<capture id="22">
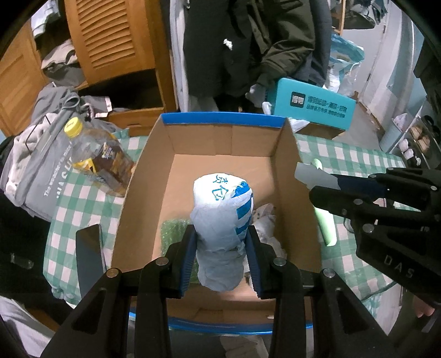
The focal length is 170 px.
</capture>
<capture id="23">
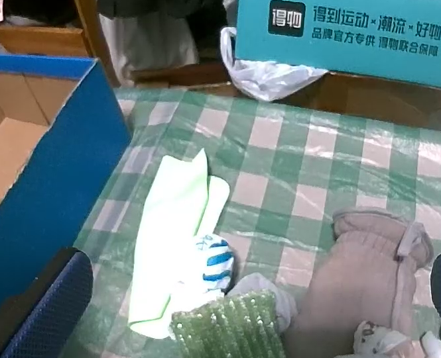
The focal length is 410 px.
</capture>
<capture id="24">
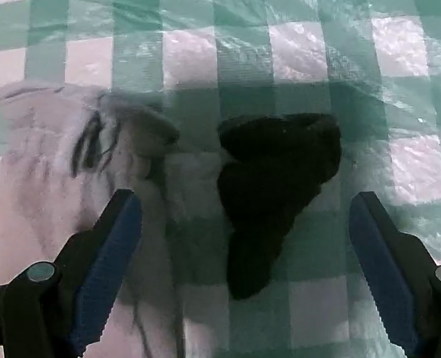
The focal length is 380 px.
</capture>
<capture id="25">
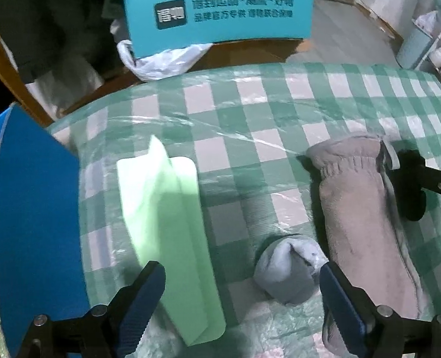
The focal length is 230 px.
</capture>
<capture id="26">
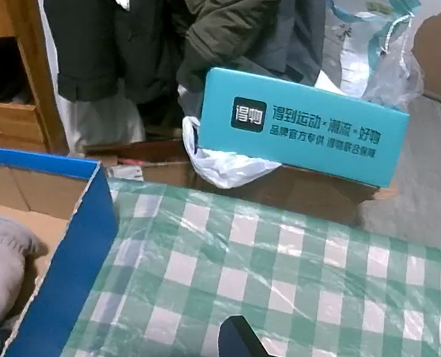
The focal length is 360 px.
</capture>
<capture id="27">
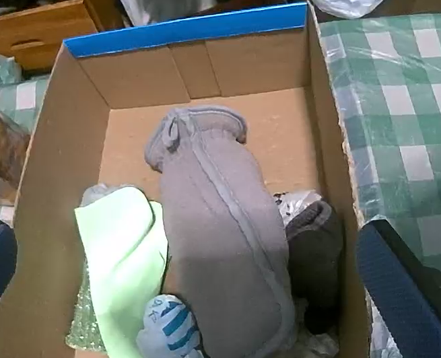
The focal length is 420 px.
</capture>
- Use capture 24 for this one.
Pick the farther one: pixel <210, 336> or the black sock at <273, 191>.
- Pixel <210, 336>, by depth.
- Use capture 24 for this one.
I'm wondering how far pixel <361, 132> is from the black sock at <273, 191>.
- ~6.6 centimeters
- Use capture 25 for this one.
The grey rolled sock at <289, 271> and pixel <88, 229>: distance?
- Best guess: 17.9 centimeters.
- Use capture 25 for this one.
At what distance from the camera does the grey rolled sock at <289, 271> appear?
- That's 14.8 centimeters.
